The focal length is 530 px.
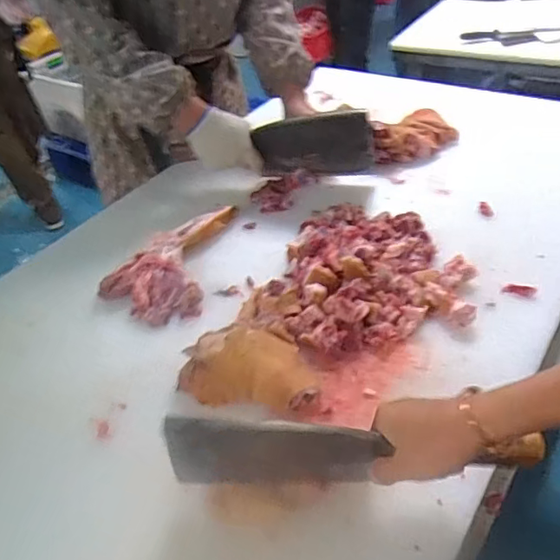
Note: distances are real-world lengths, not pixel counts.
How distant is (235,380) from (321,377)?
0.105m

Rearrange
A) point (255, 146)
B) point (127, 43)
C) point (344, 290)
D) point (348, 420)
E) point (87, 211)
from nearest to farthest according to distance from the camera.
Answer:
point (348, 420)
point (344, 290)
point (127, 43)
point (255, 146)
point (87, 211)

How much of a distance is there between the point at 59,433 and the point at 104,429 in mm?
52

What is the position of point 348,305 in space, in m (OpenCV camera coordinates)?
(0.088, 0.033, 0.688)

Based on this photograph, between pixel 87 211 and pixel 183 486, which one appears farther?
pixel 87 211

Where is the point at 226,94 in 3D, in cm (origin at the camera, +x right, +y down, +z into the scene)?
(-11.3, -39.4, 112.4)

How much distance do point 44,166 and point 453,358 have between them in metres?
2.278

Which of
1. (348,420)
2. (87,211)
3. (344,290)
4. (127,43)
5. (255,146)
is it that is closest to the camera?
(348,420)

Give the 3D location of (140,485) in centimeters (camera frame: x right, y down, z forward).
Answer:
(-14.7, 21.8, 56.2)

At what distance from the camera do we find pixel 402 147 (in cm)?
99.3

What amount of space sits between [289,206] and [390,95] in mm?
538

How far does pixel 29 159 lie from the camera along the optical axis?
1957mm

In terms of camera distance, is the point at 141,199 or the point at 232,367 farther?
the point at 141,199

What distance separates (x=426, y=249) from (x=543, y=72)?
1062 millimetres

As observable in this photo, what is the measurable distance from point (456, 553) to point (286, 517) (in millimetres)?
162

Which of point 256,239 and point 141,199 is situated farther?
point 141,199

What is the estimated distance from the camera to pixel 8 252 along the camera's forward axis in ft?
6.903

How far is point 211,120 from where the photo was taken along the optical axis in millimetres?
904

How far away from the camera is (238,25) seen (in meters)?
1.000

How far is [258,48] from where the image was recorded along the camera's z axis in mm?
995

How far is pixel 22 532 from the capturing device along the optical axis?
534 mm

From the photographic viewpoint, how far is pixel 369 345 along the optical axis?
679 millimetres

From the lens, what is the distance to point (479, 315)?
2.321 feet
